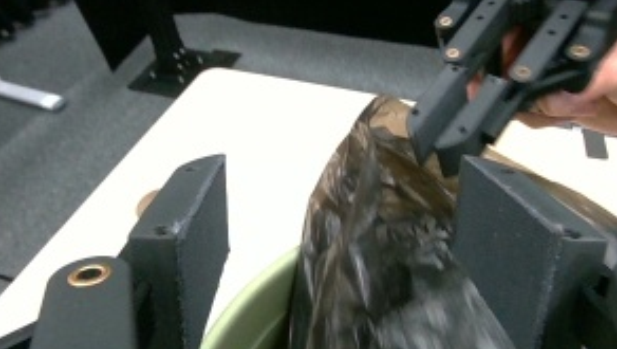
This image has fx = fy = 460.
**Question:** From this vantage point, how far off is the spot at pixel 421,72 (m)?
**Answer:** 1.533 meters

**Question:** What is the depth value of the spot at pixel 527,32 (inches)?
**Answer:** 8.6 inches

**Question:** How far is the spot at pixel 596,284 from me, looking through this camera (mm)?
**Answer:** 71 millimeters

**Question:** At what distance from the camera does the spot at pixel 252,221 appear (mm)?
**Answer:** 479 millimeters

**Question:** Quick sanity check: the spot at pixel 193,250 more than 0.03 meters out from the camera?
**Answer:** Yes

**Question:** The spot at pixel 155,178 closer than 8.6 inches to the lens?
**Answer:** No

